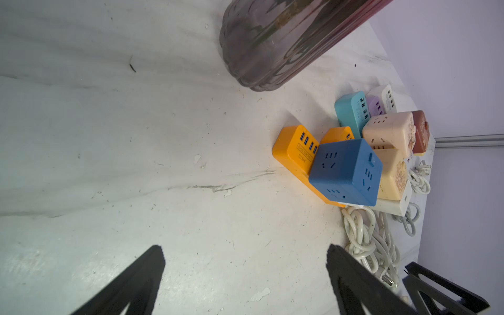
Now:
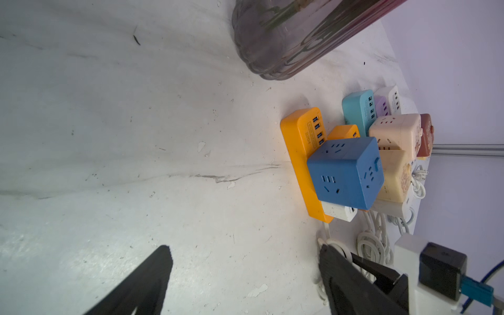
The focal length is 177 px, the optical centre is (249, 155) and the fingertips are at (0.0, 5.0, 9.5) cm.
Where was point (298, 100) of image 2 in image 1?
[290, 107]
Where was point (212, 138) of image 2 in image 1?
[207, 151]
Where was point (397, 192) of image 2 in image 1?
[393, 190]
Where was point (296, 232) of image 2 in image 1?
[296, 235]
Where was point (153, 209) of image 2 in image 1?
[155, 221]
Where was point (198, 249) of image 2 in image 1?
[199, 256]
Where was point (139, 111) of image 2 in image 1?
[138, 131]
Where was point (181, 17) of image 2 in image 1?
[172, 42]
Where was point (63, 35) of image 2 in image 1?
[66, 70]
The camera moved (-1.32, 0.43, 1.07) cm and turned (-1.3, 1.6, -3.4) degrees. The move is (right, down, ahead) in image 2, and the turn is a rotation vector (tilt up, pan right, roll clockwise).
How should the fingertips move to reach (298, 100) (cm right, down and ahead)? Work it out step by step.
Same point in image 1: (290, 107)
Lens distortion: small, but non-square pixels can throw off triangulation
Depth ~ 25.4 cm
Right of the camera ~ 7.1 cm
Down from the camera ~ -7.4 cm
From the fingertips = (right, down, depth) - fingertips = (7.1, -7.4, 25.4) - (0.0, 5.0, 9.5) = (7.1, -12.4, 15.9) cm
Would the fingertips close on that exact spot? no
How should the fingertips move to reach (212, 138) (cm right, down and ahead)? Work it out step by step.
Same point in image 1: (207, 151)
Lens distortion: small
Without the rotation = (207, 151) rotated by (1.3, -1.6, 3.4) degrees = (202, 144)
Shift in x = 202 - 212 = -10 px
Pixels from centre = 202 - 249 = -47 px
Depth = (focal length * move right - pixels from centre * move ahead) / shift = (177 * (-1.32) - (-47) * 1.07) / (-10) = (-233.64 - (-50.29)) / (-10) = -183.35 / (-10) = 18.3 cm
Right of the camera ~ -3.8 cm
Down from the camera ~ -1.6 cm
From the fingertips = (right, down, depth) - fingertips = (-3.8, -1.6, 18.3) - (0.0, 5.0, 9.5) = (-3.8, -6.6, 8.8) cm
Would the fingertips close on that exact spot? no
